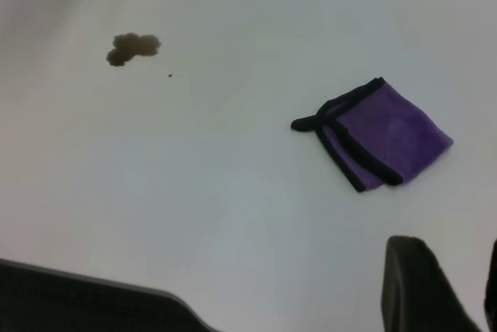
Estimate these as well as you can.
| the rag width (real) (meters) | 0.119 |
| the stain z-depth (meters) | 0.621 |
